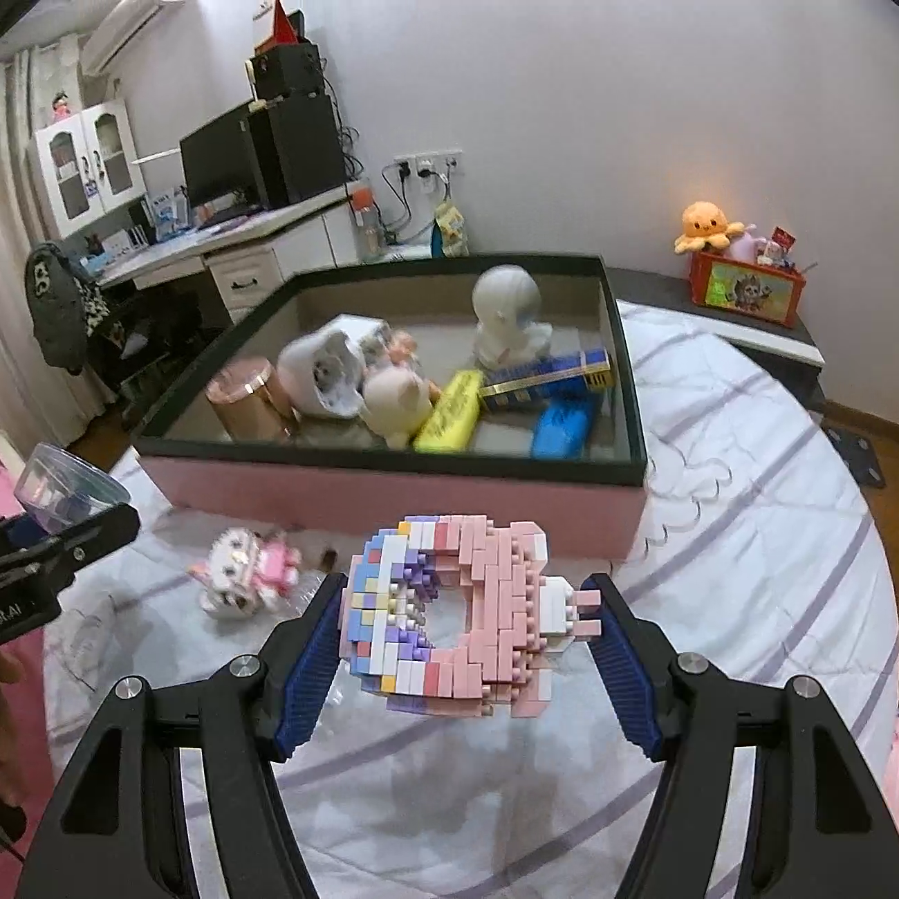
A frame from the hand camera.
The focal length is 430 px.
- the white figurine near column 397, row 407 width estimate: 4.0 centimetres
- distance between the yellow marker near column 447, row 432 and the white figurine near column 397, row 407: 2.9 centimetres
